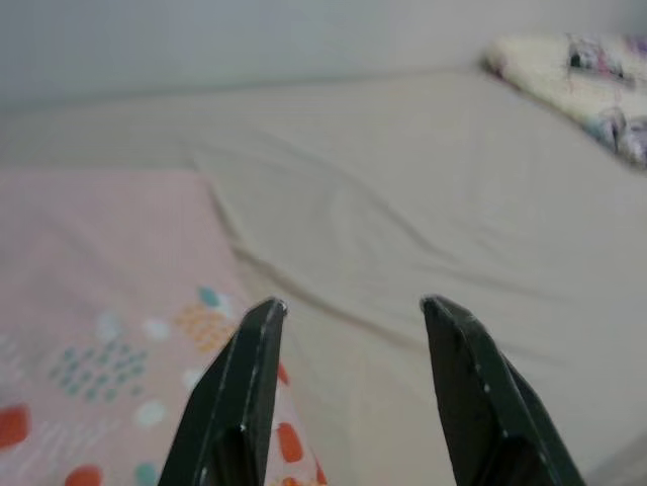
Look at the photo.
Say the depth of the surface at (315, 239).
about 59.0 cm
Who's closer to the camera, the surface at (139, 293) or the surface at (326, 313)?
the surface at (139, 293)
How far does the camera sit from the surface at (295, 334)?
about 48.1 cm
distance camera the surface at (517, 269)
about 59.3 cm
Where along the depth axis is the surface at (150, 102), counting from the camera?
about 80.6 cm
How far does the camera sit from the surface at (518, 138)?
about 87.7 cm
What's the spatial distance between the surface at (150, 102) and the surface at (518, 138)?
about 75.9 cm
